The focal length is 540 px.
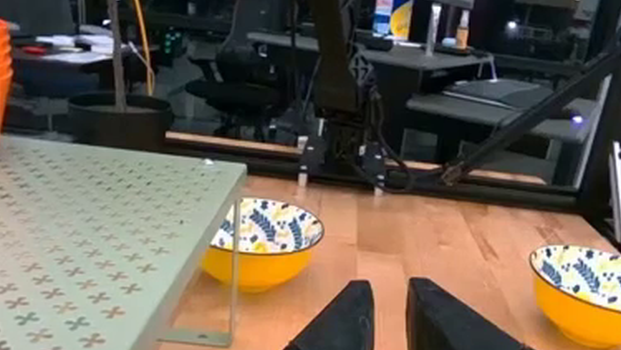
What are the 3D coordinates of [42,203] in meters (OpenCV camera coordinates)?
(-0.128, 0.014, 0.262)

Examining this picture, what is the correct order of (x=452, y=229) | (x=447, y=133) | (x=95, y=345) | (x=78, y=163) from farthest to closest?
(x=447, y=133), (x=452, y=229), (x=78, y=163), (x=95, y=345)

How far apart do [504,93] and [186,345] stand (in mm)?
1147

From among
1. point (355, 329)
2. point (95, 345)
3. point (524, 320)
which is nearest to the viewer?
point (355, 329)

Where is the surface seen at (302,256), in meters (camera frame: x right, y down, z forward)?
(-0.006, 0.068, 0.442)

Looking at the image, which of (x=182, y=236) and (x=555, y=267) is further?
(x=555, y=267)

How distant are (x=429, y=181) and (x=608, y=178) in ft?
0.792

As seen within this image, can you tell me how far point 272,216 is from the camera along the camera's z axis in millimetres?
493

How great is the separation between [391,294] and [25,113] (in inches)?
23.53

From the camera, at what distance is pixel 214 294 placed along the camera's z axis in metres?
0.449

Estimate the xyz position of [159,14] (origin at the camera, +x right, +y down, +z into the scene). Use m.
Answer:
(-0.832, -0.887, 3.092)

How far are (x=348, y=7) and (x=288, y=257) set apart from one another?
1.104 ft

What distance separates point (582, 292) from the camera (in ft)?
1.559

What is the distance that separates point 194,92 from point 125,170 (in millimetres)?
2446

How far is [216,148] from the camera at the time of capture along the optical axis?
0.816 m

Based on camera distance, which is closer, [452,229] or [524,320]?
[524,320]

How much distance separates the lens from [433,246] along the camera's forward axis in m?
0.594

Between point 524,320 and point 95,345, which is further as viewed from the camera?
point 524,320

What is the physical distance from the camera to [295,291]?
1.548 ft

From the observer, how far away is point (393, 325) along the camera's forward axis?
16.99 inches

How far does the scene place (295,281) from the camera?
0.489 meters

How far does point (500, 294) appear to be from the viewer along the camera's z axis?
497 mm

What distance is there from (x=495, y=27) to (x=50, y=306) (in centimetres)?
322.5
